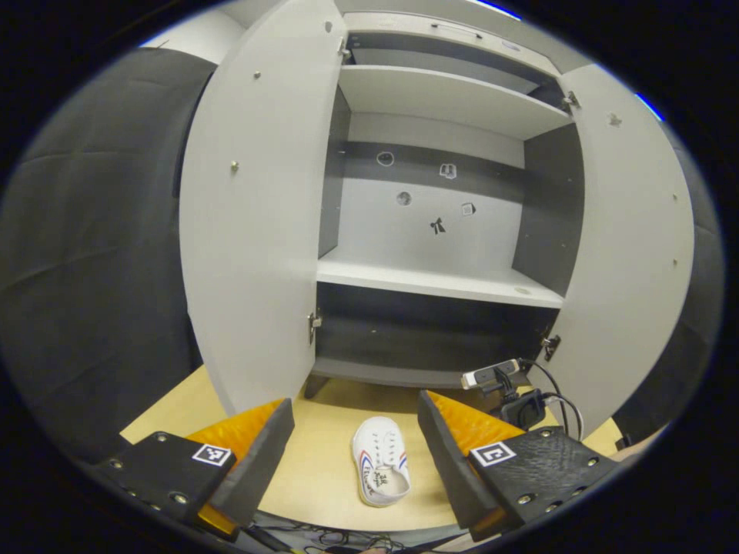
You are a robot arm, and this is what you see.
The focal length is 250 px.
In the depth comparison of the surface at [459, 326] and the surface at [545, 360], the closer one is the surface at [545, 360].
Measured in 3D, the distance from the surface at [463, 257] to the surface at [543, 316] is 21.3 cm.
The surface at [360, 166] is more remote from the camera than the surface at [543, 316] by 10.3 cm.
From where the picture was taken, the surface at [463, 257] is about 47.9 cm away.
Measured from the camera, the surface at [505, 351] is 44.7 cm away.
Relative to the camera, the surface at [474, 294] sits at a depth of 29.5 cm.
